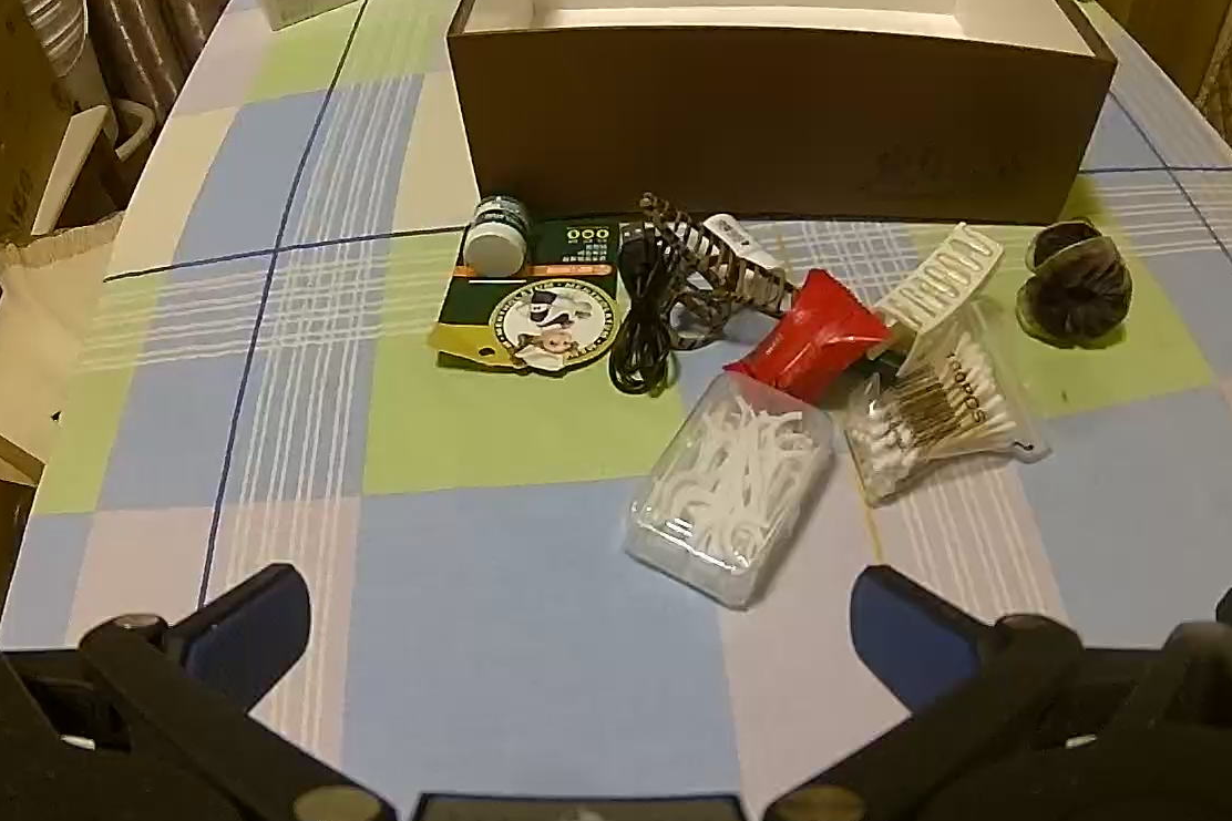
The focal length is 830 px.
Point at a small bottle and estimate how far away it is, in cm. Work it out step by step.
Pixel: (496, 239)
Edges: (488, 277), (507, 197)
Span in the image = sqrt((507 - 488)^2 + (277 - 197)^2) = 82 px
True span ≈ 4.4 cm
Distance from the camera = focal length * true span / span in the image = 830 * 4.4 / 82 = 44.5 cm
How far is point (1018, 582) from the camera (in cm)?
29.8
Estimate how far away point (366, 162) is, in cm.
50.6
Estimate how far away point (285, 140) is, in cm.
53.3
